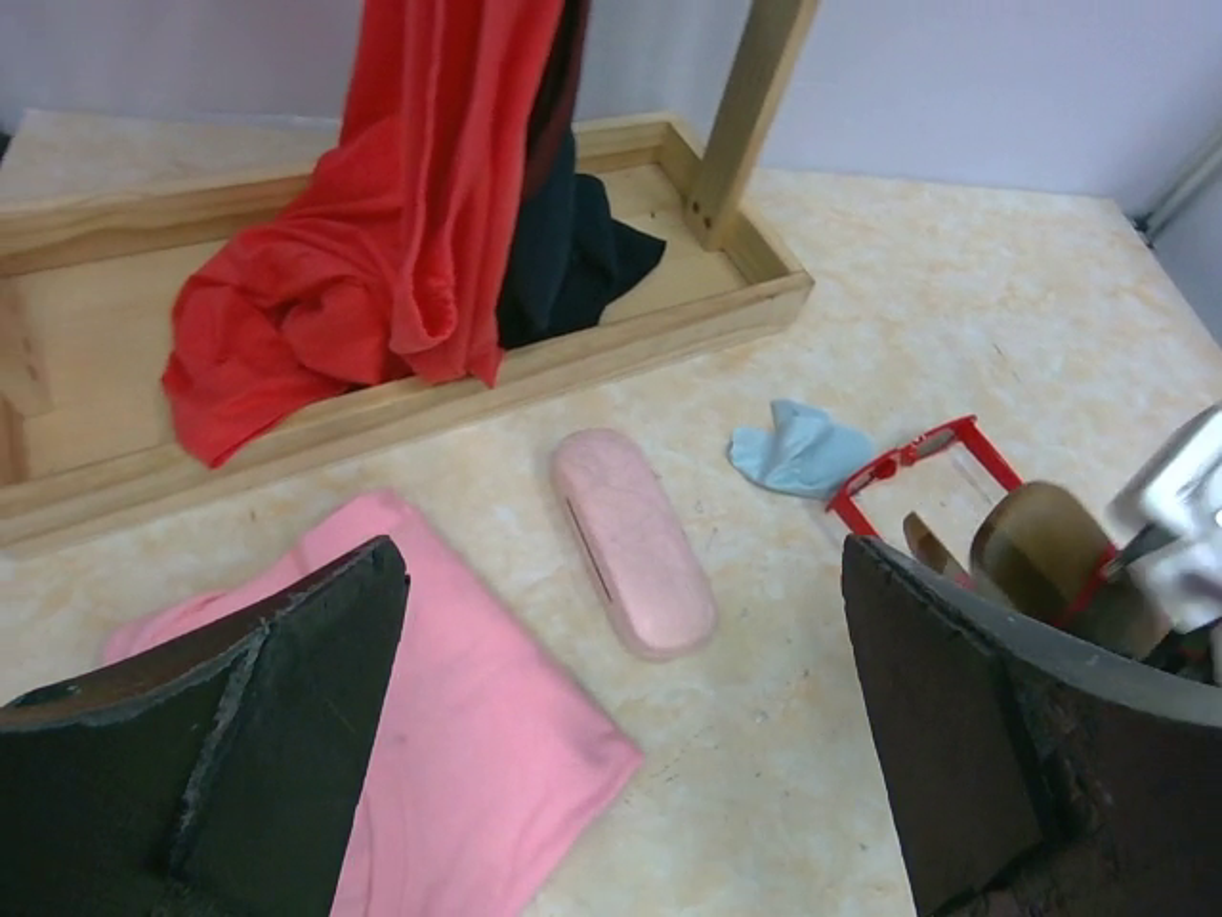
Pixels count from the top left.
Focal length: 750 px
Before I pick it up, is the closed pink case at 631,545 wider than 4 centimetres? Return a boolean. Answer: True
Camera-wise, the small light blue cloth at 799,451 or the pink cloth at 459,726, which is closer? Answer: Should be the pink cloth.
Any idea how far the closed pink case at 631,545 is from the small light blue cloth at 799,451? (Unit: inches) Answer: I get 6.3 inches.
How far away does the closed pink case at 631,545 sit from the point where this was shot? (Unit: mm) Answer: 457 millimetres or so.
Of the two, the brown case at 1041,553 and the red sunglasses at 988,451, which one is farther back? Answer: Farther: the red sunglasses
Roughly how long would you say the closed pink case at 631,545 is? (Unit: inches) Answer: Maybe 6.2 inches.
